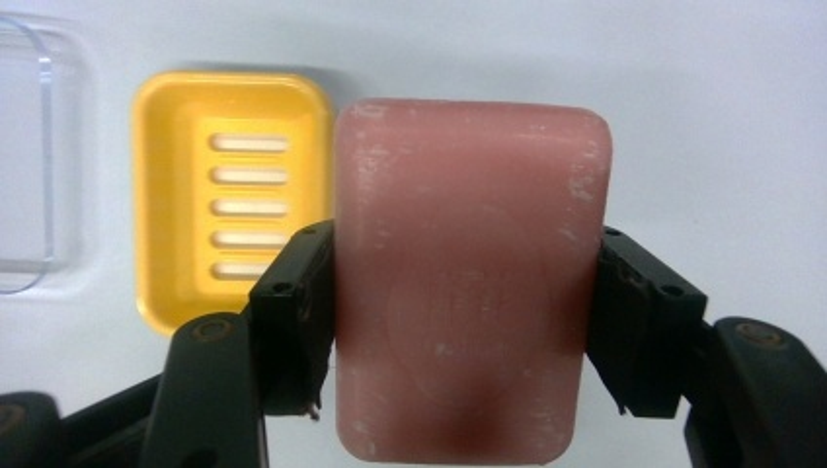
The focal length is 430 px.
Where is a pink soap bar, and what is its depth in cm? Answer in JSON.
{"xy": [472, 180], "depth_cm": 7.5}
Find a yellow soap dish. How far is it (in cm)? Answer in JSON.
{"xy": [231, 141], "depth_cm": 22.5}
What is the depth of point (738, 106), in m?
0.248
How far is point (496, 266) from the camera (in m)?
0.079
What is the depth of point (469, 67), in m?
0.238
